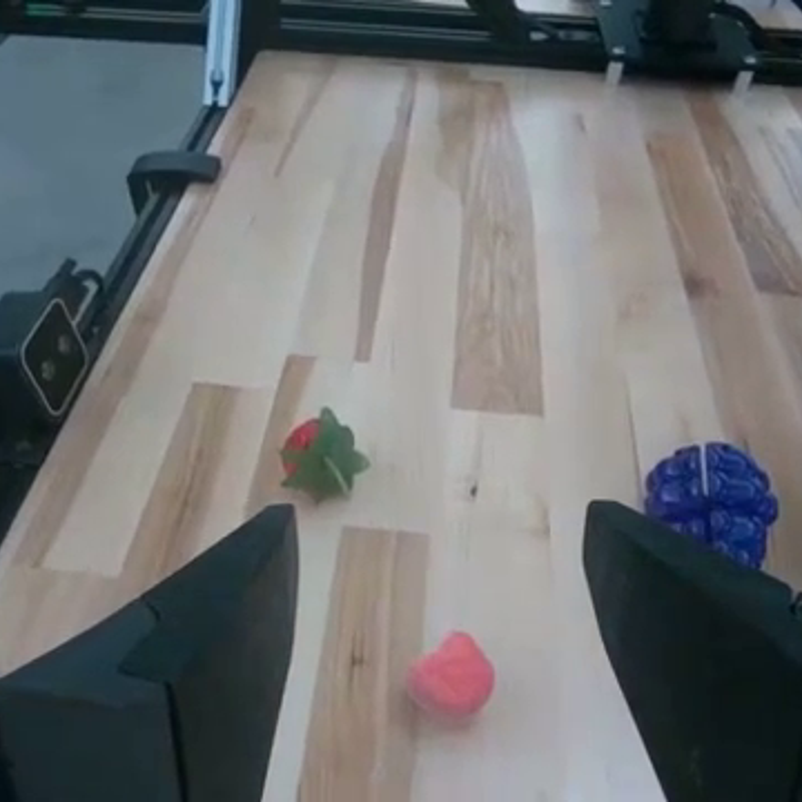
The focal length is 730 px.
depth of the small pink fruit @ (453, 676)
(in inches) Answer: 9.7 inches.
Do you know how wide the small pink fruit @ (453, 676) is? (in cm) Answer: 2.7 centimeters.
